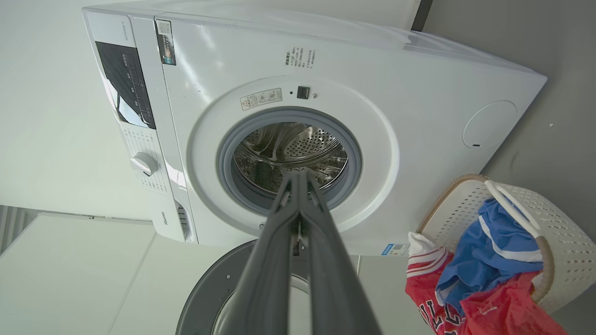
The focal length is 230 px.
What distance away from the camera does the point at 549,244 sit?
29.1cm

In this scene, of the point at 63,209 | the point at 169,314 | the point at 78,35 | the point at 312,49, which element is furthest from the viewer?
the point at 63,209

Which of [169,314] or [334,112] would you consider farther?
[169,314]

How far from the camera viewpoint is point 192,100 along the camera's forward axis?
416mm

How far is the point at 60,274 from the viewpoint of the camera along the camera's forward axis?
122.2 cm

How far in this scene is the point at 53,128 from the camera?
43.93 inches

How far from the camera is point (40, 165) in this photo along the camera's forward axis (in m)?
1.260

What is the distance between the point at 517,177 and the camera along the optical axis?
1.585 feet

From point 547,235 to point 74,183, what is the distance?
6.484ft

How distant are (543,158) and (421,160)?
22.5 centimetres

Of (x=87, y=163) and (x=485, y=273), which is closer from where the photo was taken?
(x=485, y=273)

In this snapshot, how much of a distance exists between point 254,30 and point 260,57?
1.55 inches

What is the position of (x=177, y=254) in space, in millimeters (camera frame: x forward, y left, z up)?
(1394, 719, -540)

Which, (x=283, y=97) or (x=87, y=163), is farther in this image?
(x=87, y=163)

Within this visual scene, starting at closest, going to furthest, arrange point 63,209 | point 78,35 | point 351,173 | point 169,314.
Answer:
point 351,173 < point 78,35 < point 169,314 < point 63,209

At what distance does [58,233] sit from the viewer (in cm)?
140.9

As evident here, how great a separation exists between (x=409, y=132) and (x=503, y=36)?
37.6 cm

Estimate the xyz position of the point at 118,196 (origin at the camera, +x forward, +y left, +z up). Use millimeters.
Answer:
(1423, 1105, -191)

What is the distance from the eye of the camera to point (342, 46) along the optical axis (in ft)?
1.191

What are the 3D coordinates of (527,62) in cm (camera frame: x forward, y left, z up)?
(47.2, -50.3, 22.5)

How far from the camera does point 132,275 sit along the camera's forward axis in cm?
127.0

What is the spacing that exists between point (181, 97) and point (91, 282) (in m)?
1.435

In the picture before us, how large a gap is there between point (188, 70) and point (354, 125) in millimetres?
321
